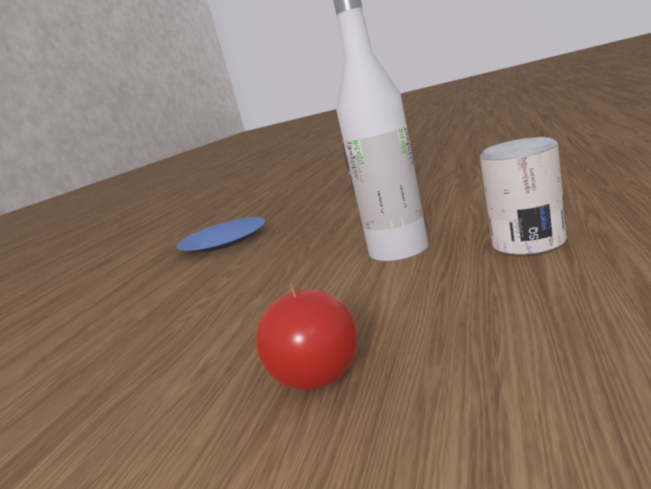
<question>The can at (524,196) from the bottle at (377,143), distance?
a) 6.5 in
b) 11.1 in
c) 33.0 in
d) 19.2 in</question>
<answer>a</answer>
<question>Tell me the distance from the camera to the bottle at (377,143).
a) 43.7 in
b) 20.6 in</question>
<answer>b</answer>
<question>The plate at (221,235) farther than the spot at (536,201) by?
a) 1.7 in
b) 3.6 in
c) 16.5 in
d) 7.7 in</question>
<answer>c</answer>
<question>Looking at this photo, is the can at (524,196) or the spot at (347,354) farther from where the picture was taken?
a) the can at (524,196)
b) the spot at (347,354)</question>
<answer>a</answer>
